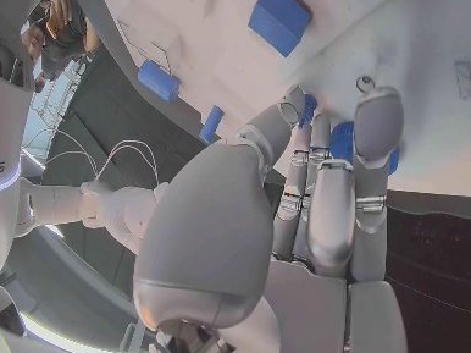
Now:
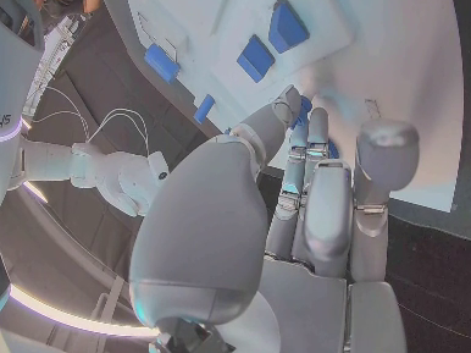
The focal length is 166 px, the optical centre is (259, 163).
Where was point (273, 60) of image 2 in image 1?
[310, 15]
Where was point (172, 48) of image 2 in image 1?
[162, 53]
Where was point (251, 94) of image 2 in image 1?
[272, 91]
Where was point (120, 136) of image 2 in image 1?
[134, 169]
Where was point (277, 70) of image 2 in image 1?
[317, 32]
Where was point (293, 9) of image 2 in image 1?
out of view
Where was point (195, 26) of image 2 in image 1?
[184, 9]
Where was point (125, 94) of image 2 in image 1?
[135, 126]
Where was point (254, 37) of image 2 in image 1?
out of view
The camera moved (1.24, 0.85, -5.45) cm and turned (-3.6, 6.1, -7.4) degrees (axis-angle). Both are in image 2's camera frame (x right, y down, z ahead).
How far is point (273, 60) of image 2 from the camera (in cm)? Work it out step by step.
Match in image 1: (310, 15)
Lens distortion: too large to triangulate
Depth ≈ 11.2 cm
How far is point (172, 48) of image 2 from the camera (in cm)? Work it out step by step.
Match in image 1: (162, 53)
Lens distortion: too large to triangulate
Depth ≈ 16.5 cm
